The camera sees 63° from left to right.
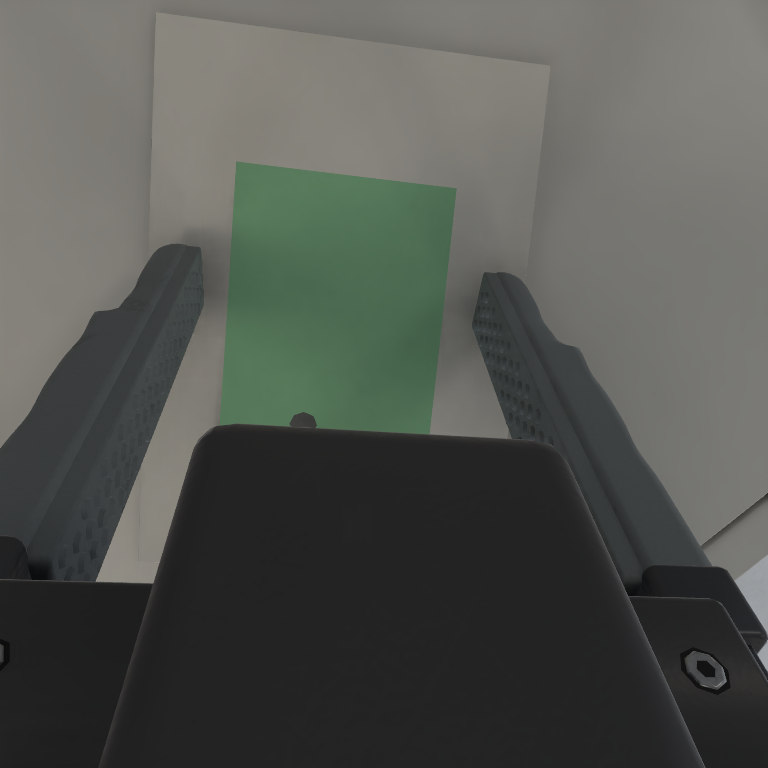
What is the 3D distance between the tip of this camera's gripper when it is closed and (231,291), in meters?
0.031

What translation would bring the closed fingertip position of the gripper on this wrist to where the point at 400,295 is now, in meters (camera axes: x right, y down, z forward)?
(0.016, 0.001, 0.008)

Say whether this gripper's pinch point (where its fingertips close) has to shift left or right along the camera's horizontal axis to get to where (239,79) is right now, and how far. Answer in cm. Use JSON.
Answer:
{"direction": "left", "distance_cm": 2.7}

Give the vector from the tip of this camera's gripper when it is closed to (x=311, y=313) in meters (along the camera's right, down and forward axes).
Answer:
(-0.009, 0.006, 0.006)

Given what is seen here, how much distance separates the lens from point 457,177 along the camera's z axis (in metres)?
0.172

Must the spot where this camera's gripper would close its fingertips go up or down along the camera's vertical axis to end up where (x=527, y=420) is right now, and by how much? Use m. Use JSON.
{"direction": "down", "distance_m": 0.033}

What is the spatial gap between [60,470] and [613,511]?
0.081 metres

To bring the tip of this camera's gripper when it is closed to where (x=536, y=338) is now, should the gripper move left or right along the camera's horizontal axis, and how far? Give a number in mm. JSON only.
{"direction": "right", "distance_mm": 44}

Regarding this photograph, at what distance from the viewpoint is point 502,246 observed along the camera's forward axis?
176 mm

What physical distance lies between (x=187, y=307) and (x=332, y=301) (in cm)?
4.4

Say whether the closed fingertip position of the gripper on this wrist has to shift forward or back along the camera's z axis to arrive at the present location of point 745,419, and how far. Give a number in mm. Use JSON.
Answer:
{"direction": "forward", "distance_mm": 28}

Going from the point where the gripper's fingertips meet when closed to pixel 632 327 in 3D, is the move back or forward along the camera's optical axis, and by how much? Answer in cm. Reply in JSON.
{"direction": "forward", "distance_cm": 1.9}

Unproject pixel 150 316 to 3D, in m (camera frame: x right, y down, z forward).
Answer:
(-0.047, -0.014, 0.126)

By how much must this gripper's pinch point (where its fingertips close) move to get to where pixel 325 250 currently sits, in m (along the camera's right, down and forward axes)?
(-0.005, -0.011, 0.004)

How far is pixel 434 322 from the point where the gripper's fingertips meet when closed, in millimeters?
28

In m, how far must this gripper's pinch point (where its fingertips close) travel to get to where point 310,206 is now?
0.024

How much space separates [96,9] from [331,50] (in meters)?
0.060

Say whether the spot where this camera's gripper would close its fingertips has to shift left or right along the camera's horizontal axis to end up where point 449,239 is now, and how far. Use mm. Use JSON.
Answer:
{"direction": "right", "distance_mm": 29}

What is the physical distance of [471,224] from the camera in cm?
17.4

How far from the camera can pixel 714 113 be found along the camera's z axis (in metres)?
0.179
